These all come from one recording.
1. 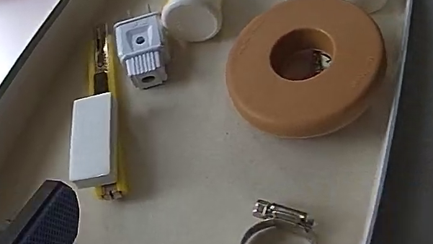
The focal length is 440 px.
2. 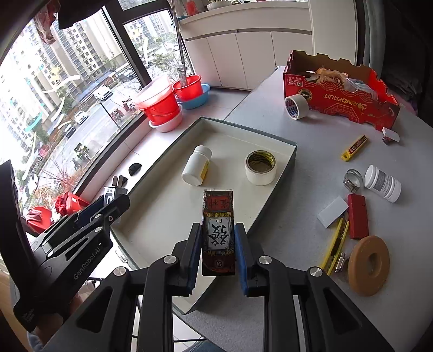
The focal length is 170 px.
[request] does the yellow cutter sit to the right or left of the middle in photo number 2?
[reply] right
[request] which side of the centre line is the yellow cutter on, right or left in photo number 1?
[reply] left
